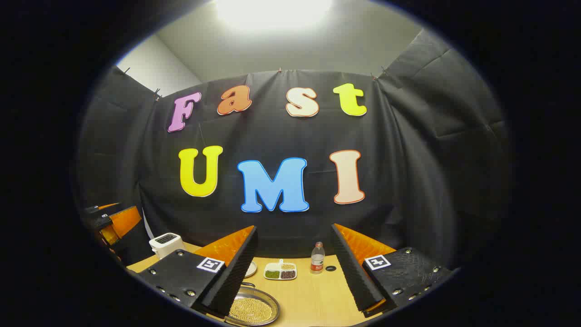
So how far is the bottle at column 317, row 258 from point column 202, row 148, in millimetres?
835 mm

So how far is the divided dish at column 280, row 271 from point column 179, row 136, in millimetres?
1016 mm

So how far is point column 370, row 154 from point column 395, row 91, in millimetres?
505 mm

